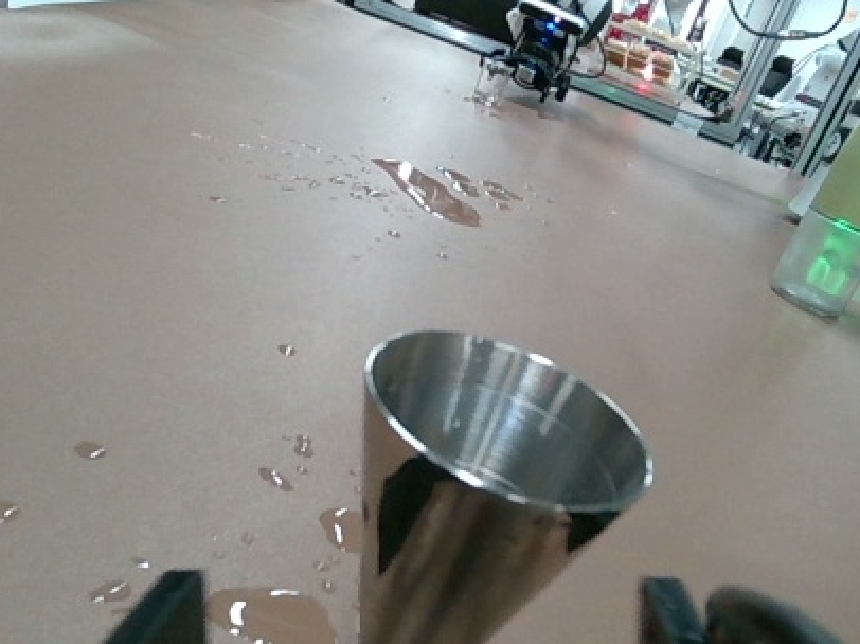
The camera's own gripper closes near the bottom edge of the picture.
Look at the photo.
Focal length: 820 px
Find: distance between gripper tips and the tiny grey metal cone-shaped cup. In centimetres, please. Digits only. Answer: 4.2
